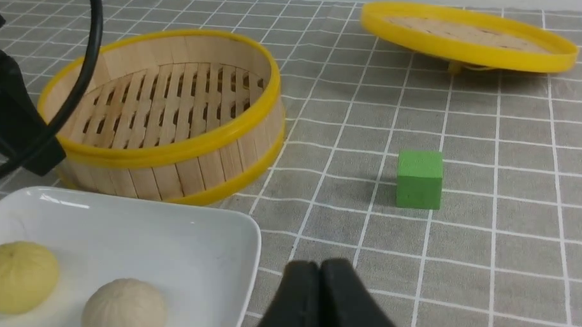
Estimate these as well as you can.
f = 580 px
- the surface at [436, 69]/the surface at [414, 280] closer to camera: The surface at [414, 280].
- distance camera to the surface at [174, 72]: 56.9 centimeters.
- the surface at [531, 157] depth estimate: 47.7 centimeters.
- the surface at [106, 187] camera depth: 45.5 centimeters.
